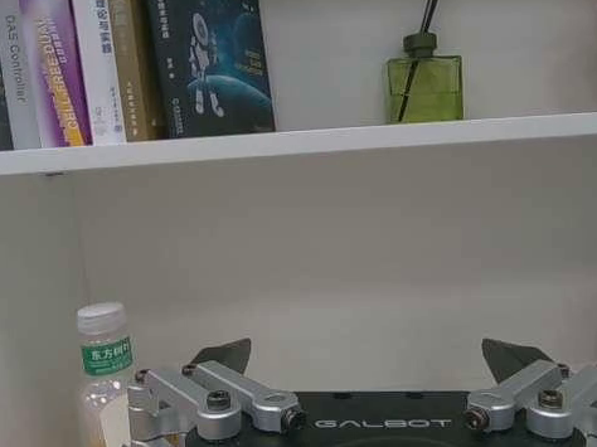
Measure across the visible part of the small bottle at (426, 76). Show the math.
Actual size ~ 8.8 cm
Opposite edges: (388, 78), (461, 76)
Apparent size = sqrt((461 - 388)**2 + (78 - 76)**2) = 73 px
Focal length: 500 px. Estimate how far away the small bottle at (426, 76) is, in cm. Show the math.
Depth = focal length * actual size / apparent size = 500 * 8.8 / 73 = 60.3 cm
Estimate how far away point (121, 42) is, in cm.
41.4
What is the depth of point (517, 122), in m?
0.403
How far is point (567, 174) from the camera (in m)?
0.669
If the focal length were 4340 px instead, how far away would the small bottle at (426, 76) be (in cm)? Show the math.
Depth = focal length * actual size / apparent size = 4340 * 8.8 / 73 = 523.2 cm
